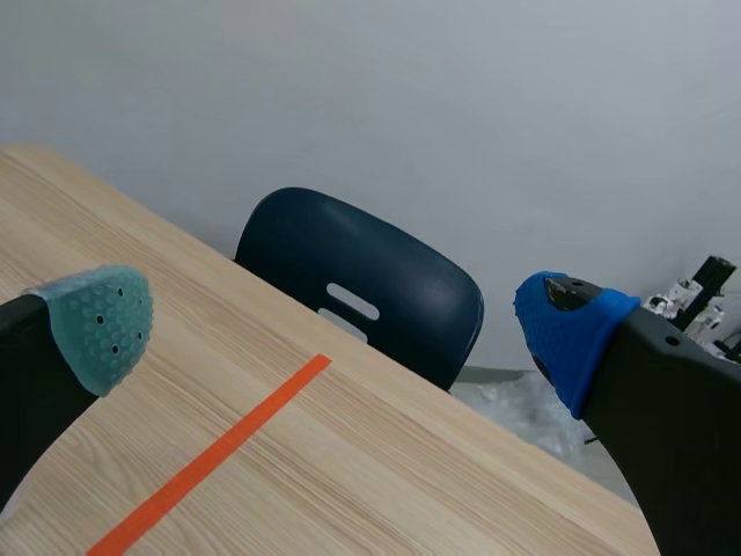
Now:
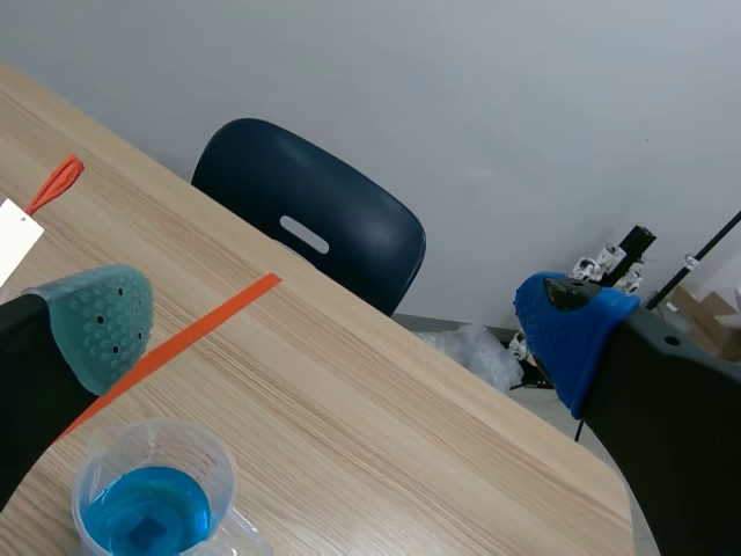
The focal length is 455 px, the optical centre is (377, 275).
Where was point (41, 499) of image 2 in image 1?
out of view
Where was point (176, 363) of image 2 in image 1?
[220, 473]
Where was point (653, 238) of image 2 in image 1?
[732, 268]
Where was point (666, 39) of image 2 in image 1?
[724, 58]
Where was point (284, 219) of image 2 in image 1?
[330, 286]
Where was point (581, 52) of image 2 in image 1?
[630, 82]
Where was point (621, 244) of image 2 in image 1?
[695, 278]
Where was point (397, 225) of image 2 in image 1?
[452, 286]
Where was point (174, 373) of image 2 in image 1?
[217, 487]
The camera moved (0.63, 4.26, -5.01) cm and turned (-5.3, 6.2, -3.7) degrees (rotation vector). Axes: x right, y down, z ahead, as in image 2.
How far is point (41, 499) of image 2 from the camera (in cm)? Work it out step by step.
Match in image 1: out of view, so can't triangulate
Estimated depth: about 32.0 cm
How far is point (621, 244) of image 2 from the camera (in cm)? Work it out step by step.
Match in image 1: (695, 278)
Lens distortion: small
Corrected for the turn = (695, 278) rotated by (5.3, -6.2, 3.7) degrees = (628, 255)
Shift in y = 255 - 244 = 11 px
Pixels from centre = 255 - 275 = -20 px
Depth = (focal length * move down - pixels from centre * move ahead) / shift = (455 * 4.26 - (-20) * (-5.01)) / 11 = (1938.3 - 100.2) / 11 = 1838.1 / 11 = 167.1 cm
